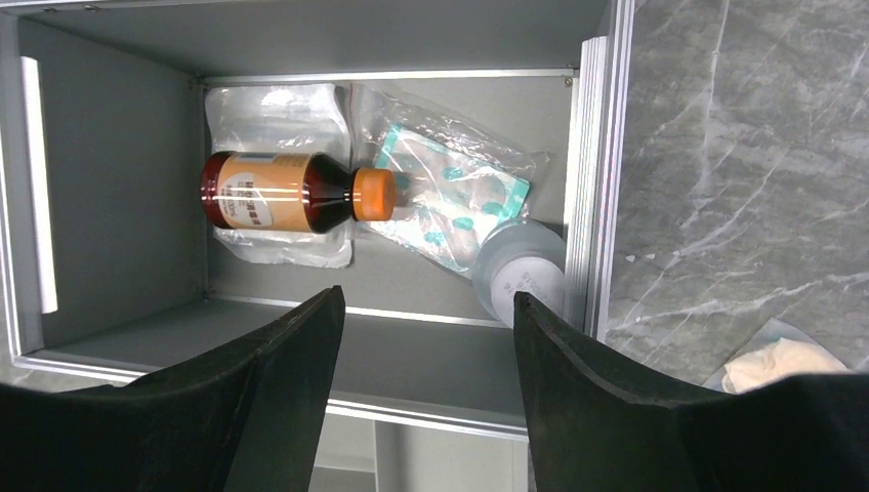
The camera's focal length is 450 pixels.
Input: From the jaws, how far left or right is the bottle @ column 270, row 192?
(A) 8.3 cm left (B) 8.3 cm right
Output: A
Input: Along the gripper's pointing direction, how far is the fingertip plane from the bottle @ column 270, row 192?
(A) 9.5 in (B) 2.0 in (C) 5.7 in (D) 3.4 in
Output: D
